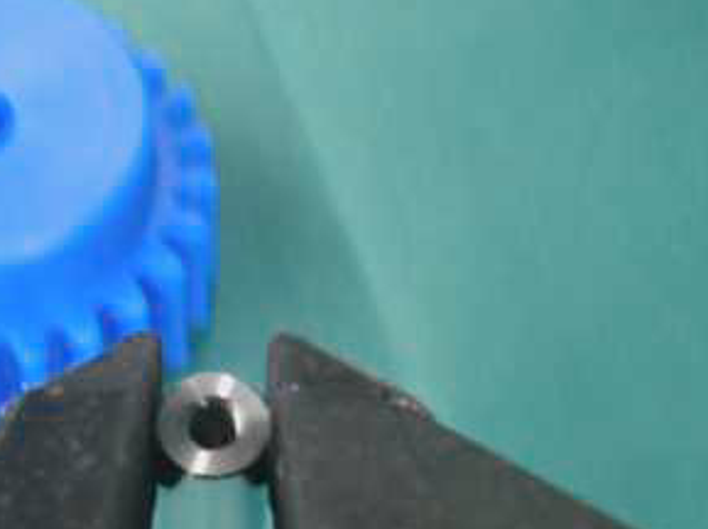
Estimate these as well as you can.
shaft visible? Yes.
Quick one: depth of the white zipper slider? I can't see the white zipper slider here.
